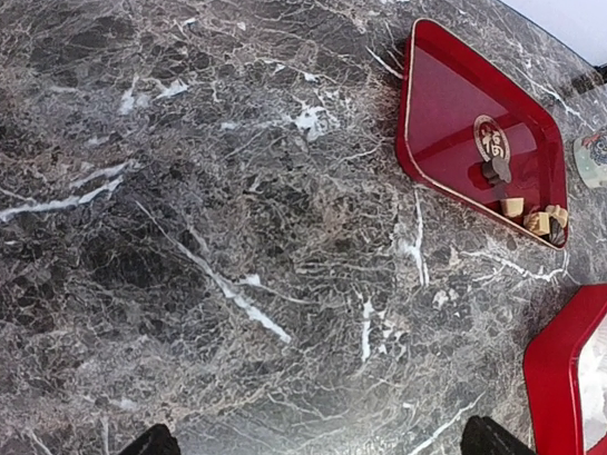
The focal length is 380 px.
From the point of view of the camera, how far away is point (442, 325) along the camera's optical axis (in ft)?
0.88

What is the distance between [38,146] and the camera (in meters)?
0.17

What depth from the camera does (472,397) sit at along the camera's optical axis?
26.9 centimetres

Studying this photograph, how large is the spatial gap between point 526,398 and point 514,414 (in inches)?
0.93

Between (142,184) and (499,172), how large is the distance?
280 mm

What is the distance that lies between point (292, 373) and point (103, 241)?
5.09 inches

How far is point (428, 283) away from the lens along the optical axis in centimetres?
26.7

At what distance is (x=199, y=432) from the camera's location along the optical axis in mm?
184

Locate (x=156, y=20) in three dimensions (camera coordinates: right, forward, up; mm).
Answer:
(-97, 214, 136)

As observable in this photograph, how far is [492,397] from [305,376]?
184 mm

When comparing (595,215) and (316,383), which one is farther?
(595,215)

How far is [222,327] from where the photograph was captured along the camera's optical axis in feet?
0.66

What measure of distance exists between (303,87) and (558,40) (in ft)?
1.89

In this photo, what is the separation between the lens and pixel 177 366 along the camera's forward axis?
0.19 m

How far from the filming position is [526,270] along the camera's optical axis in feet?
1.07

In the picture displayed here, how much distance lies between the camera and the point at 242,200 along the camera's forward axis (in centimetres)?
21.9

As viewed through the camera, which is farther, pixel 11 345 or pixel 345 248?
pixel 345 248

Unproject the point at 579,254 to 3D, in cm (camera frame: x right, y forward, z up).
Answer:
(34.0, 38.5, -3.0)

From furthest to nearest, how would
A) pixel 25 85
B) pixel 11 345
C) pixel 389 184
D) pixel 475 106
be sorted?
pixel 475 106
pixel 389 184
pixel 25 85
pixel 11 345

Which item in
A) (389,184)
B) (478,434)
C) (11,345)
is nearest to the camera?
(478,434)

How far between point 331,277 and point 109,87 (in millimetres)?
178

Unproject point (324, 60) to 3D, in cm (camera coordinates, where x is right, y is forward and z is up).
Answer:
(1.5, 26.3, 12.3)

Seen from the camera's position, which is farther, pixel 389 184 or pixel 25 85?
pixel 389 184
